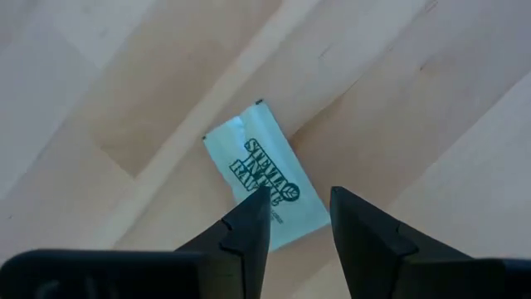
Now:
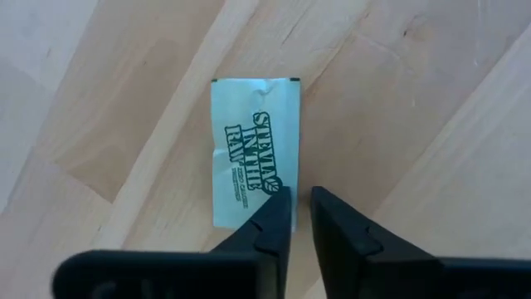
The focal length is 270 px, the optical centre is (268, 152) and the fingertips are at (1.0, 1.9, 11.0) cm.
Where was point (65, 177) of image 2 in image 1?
[94, 147]
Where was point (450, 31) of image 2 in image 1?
[457, 73]
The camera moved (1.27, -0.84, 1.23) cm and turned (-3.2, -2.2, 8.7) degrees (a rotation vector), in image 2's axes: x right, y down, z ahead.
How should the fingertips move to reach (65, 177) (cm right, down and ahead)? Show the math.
Same point in image 1: (94, 147)
Lens distortion: small
With the camera's turn undone = (94, 147) rotated by (3.2, 2.2, -8.7) degrees = (108, 157)
Shift in x = 108 − 65 = 43 px
Pixels from centre = 108 − 268 = -160 px
Depth = (focal length × move right − pixels from centre × move ahead) ÷ shift = (270 × 1.27 − (-160) × 1.23) ÷ 43 = (342.9 − (-196.8)) ÷ 43 = 539.7 ÷ 43 = 12.6 cm
Right of the camera = (x − centre x) × depth ÷ focal length = (65 − 268) × 12.6 ÷ 270 = -9.5 cm
Down from the camera = (y − centre y) × depth ÷ focal length = (177 − 152) × 12.6 ÷ 270 = 1.2 cm
From the fingertips = (right, down, depth) − fingertips = (-9.5, 1.2, 12.6) − (1.0, 1.9, 11.0) = (-10.5, -0.7, 1.6) cm
Between the fingers? no
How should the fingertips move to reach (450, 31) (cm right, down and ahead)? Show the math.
Same point in image 1: (457, 73)
Lens distortion: small
With the camera's turn undone = (457, 73) rotated by (3.2, 2.2, -8.7) degrees = (461, 24)
Shift in x = 461 − 450 = 11 px
Pixels from centre = 461 − 268 = 193 px
Depth = (focal length × move right − pixels from centre × move ahead) ÷ shift = (270 × 1.27 − 193 × 1.23) ÷ 11 = (342.9 − 237.39) ÷ 11 = 105.51 ÷ 11 = 9.6 cm
Right of the camera = (x − centre x) × depth ÷ focal length = (450 − 268) × 9.6 ÷ 270 = 6.5 cm
Down from the camera = (y − centre y) × depth ÷ focal length = (31 − 152) × 9.6 ÷ 270 = -4.3 cm
From the fingertips = (right, down, depth) − fingertips = (6.5, -4.3, 9.6) − (1.0, 1.9, 11.0) = (5.5, -6.2, -1.4) cm
Between the fingers? no
